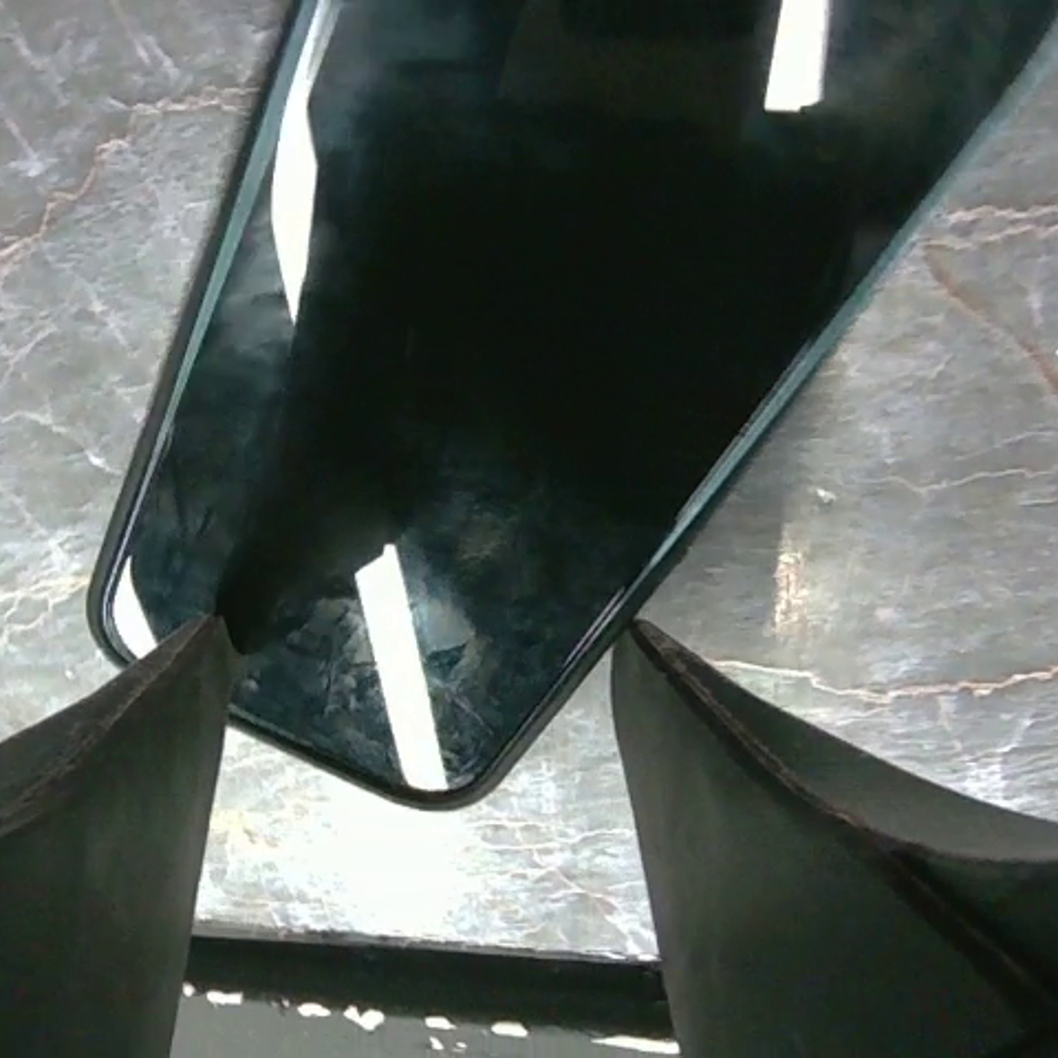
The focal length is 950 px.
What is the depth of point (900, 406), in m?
0.133
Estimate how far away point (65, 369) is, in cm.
15.4
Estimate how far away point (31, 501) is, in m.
0.167
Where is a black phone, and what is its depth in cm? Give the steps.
Position in the image: (560, 331)
Opposite edges: (265, 91), (755, 452)
Apparent size = sqrt((755 - 265)^2 + (452 - 91)^2) = 609 px
Physical size: about 8.4 cm
Depth = focal length * physical size / apparent size = 950 * 8.4 / 609 = 13.1 cm
